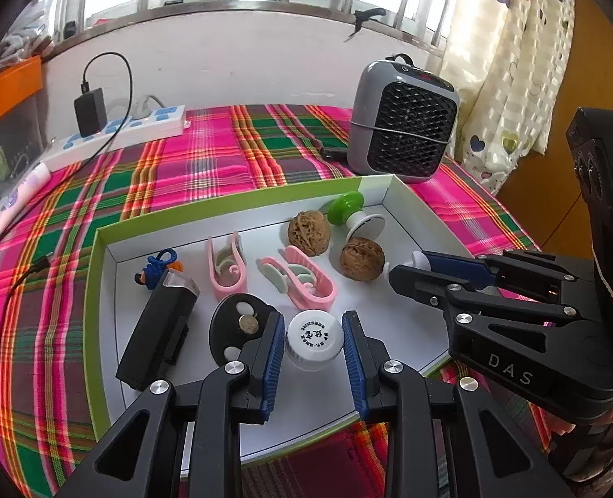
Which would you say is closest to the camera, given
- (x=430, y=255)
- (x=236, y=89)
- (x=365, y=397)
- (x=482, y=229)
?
(x=365, y=397)

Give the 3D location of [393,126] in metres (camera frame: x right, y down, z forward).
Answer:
(0.083, -0.118, 0.213)

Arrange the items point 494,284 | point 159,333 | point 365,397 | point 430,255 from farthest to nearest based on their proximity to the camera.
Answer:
point 430,255, point 494,284, point 159,333, point 365,397

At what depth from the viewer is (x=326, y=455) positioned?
94mm

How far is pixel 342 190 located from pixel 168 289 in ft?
0.481

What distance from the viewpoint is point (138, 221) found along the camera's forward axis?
0.442 ft

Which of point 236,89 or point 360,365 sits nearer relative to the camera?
point 360,365

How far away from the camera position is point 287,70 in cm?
42.3

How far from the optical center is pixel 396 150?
232 millimetres

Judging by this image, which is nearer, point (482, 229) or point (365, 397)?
point (365, 397)

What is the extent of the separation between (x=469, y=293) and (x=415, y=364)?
2.37 inches

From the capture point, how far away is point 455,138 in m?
0.591

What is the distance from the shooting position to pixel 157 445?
0.041m

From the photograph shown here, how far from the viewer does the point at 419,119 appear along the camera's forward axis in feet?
0.682

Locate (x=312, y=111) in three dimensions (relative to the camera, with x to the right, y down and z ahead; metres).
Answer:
(0.009, -0.251, 0.411)

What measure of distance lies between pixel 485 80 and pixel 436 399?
29.60 inches

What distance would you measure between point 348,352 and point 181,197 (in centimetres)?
18.9

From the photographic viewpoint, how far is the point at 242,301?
12.5 cm

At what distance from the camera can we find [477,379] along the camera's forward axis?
0.125 metres

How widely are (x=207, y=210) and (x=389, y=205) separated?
0.517 ft

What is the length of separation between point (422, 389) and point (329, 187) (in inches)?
6.14

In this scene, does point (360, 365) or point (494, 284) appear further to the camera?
point (494, 284)

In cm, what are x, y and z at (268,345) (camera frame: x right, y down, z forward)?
(-1.5, 3.7, 9.2)
